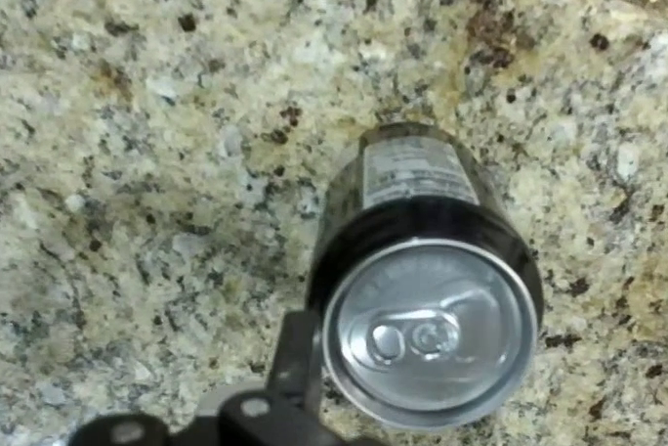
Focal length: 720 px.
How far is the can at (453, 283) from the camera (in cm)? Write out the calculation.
Actual size ≈ 6.3 cm
Opposite edges: (313, 255), (543, 302)
Size in the image = √((543 − 313)² + (302 − 255)²) = 235 px
Depth = focal length × actual size / size in the image = 720 × 6.3 / 235 = 19.3 cm
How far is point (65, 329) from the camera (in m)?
0.315
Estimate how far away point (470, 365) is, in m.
0.193
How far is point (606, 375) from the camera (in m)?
0.337
